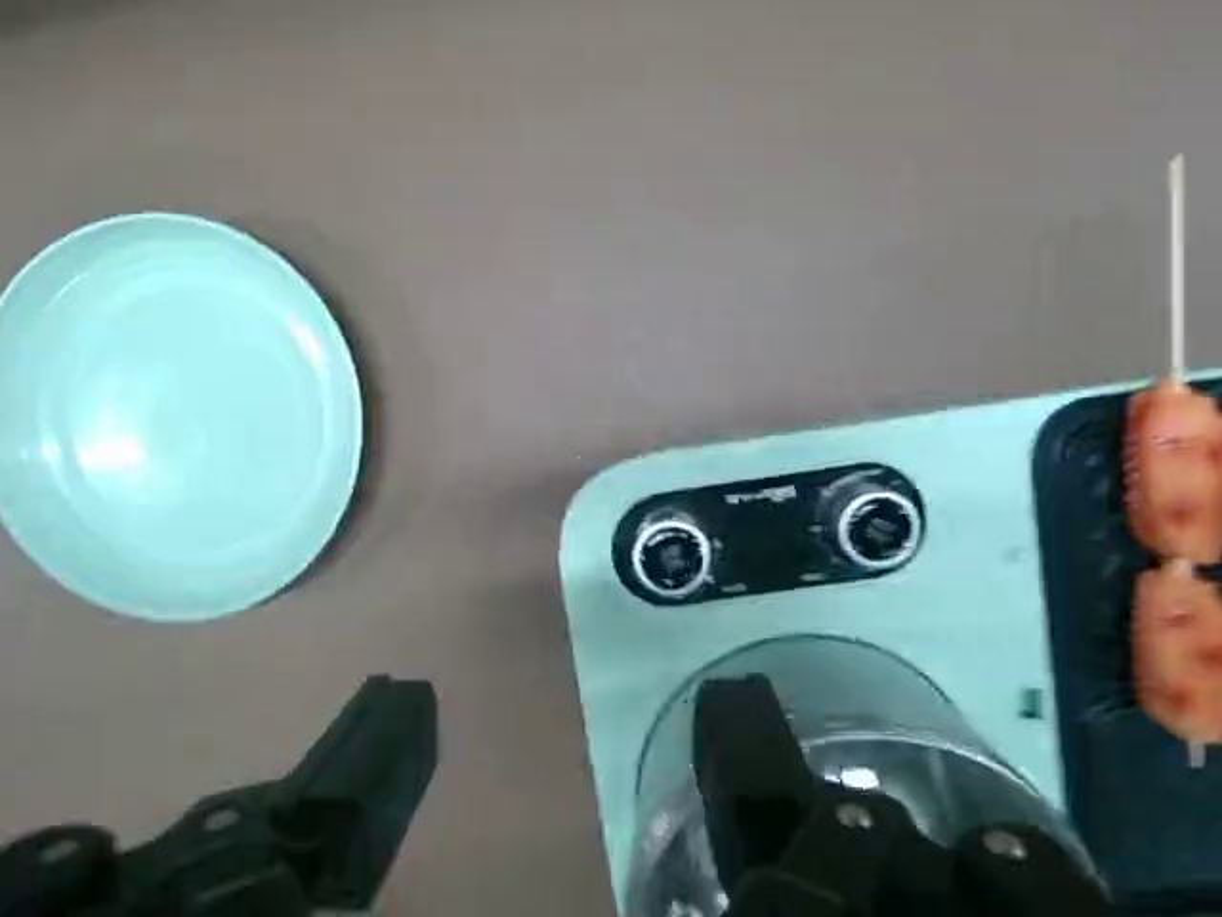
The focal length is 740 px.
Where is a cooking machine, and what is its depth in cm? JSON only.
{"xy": [802, 575], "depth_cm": 31.9}
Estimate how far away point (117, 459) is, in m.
0.38
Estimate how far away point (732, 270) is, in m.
0.36
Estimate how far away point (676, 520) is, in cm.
30.4
